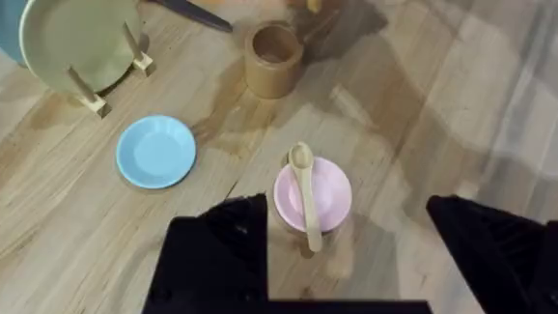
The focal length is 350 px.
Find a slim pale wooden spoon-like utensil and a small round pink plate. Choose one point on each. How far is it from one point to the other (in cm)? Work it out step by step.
Slim pale wooden spoon-like utensil: at (303, 193), depth ≈ 35.1 cm
Small round pink plate: at (325, 189), depth ≈ 36.0 cm
Difference in the image plane ≈ 2.4 cm
Depth difference = 36.0 − 35.1 = 0.9 cm
Total distance = √(difference in the image plane² + depth difference²) = √(2.4² + 0.9²) = 2.6 cm
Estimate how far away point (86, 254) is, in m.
0.332
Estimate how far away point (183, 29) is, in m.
0.412
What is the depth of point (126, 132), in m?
0.358
